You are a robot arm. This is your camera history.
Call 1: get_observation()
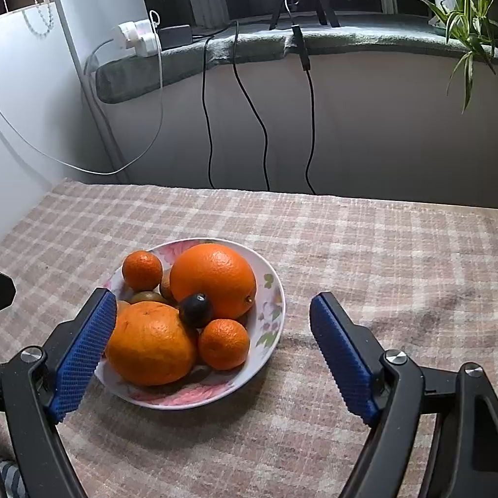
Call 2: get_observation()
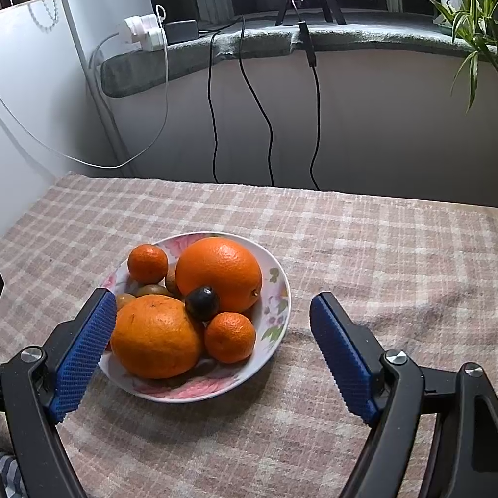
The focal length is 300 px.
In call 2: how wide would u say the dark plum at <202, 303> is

25 millimetres.

